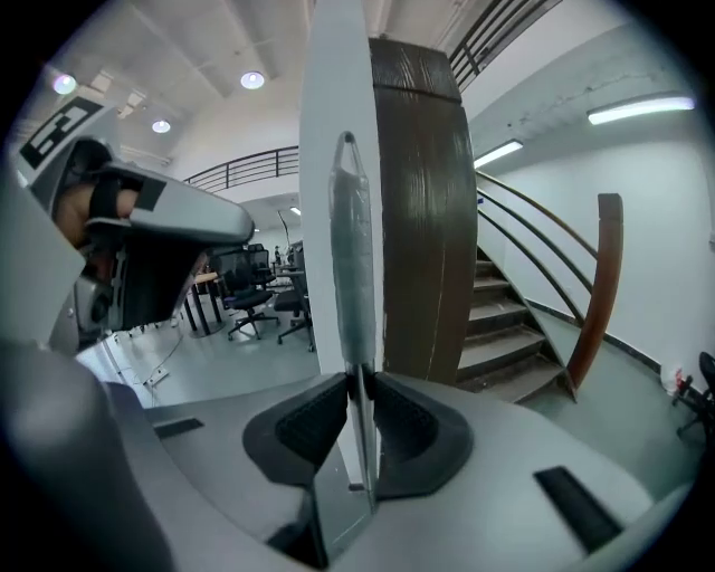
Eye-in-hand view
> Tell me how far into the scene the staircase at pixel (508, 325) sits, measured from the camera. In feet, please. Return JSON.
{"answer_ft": 3.5}
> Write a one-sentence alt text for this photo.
A fisheye view from a gripper in a bright indoor space with office chairs, a column and stairs.
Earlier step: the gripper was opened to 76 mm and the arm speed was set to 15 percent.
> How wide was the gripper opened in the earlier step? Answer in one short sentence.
The gripper was opened to 76 mm.
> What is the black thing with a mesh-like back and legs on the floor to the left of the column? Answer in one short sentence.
It is an office chair.
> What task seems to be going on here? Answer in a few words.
Holding up a slender tool with a gripper
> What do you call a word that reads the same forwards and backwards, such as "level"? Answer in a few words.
A palindrome
